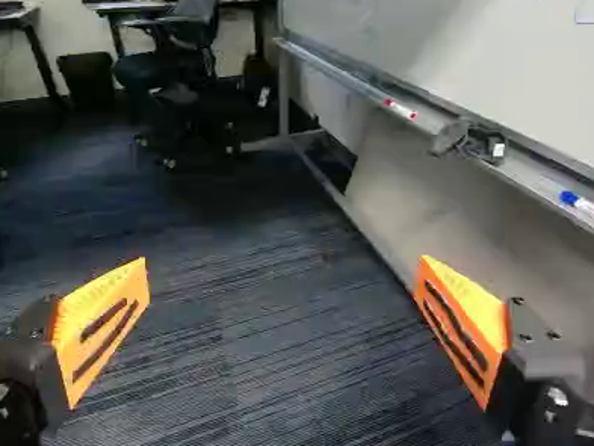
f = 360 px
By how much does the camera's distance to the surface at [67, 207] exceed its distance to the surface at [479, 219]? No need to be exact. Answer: 2 feet
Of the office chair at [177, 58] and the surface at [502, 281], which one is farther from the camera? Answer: The office chair at [177, 58]
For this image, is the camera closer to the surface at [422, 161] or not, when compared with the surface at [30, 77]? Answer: Yes
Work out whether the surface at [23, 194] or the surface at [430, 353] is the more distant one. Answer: The surface at [23, 194]
